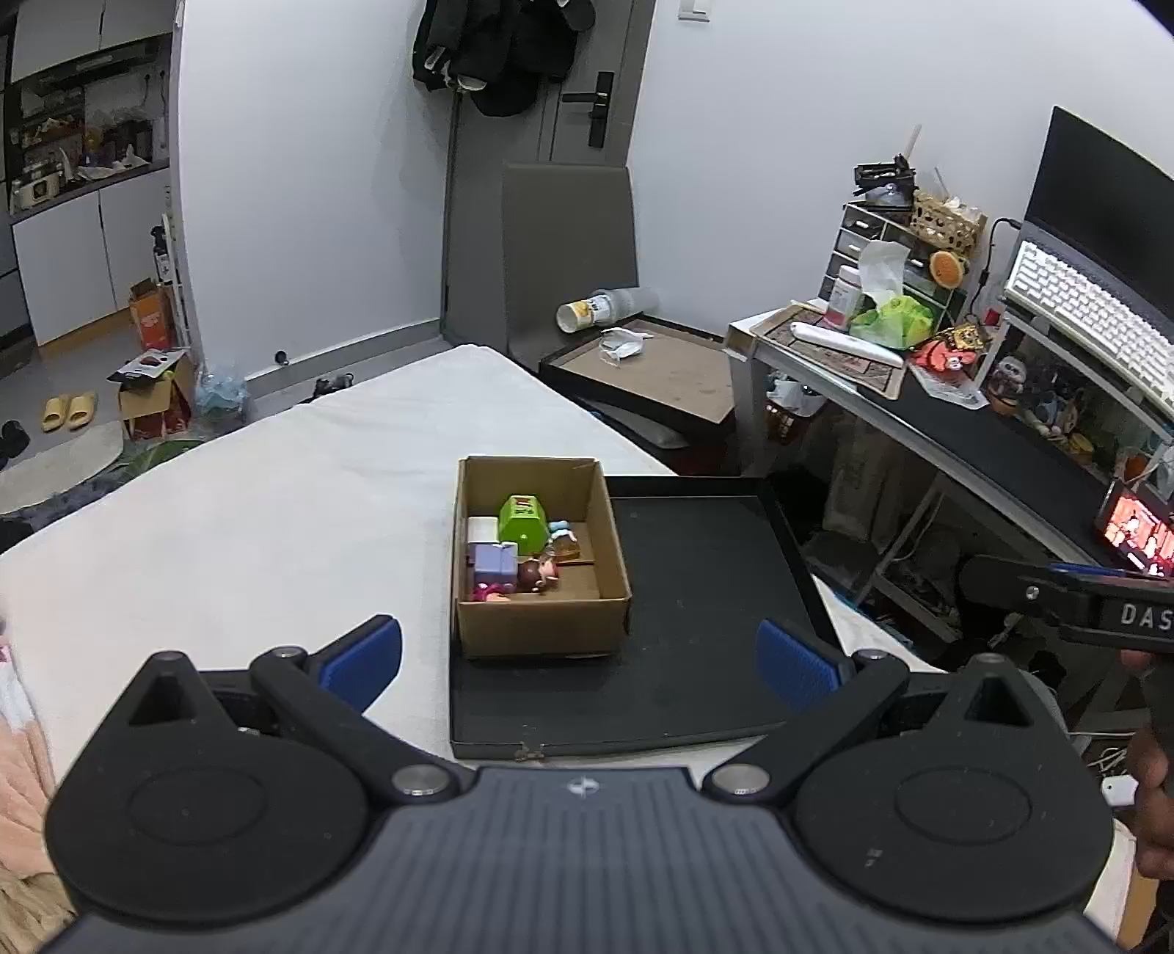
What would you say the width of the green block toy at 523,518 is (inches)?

It's about 2.0 in across.

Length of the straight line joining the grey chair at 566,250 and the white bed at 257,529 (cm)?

Looks like 80.9 cm.

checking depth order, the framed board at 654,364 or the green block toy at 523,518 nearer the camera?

The green block toy, it seems.

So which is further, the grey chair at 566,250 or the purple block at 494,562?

The grey chair lies farther out.

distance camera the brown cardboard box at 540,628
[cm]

The camera is 45.8 cm from the brown cardboard box at 540,628.

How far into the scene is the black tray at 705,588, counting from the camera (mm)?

Somewhere near 594 mm.

